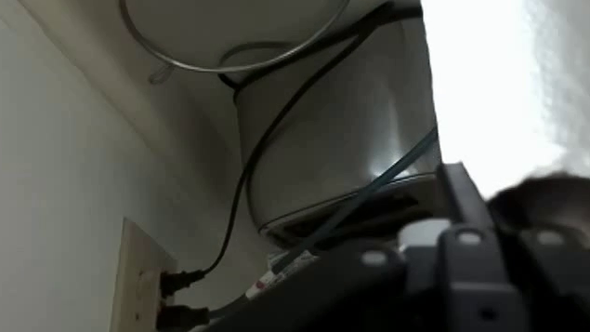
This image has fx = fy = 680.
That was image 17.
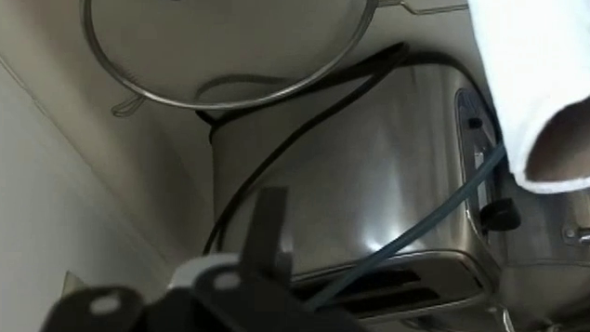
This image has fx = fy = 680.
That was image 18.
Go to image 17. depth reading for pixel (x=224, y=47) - 0.703 metres
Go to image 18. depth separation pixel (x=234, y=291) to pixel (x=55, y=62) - 0.367 metres
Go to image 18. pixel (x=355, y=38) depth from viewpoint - 0.501 metres
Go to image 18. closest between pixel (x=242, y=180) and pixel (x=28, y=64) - pixel (x=28, y=64)
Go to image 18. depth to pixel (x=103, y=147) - 0.568 metres
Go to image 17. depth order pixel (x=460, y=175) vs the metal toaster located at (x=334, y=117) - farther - the metal toaster located at (x=334, y=117)
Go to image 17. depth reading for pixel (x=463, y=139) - 0.161 metres
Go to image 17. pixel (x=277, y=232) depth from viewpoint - 0.678 metres
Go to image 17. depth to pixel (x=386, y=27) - 0.651 metres
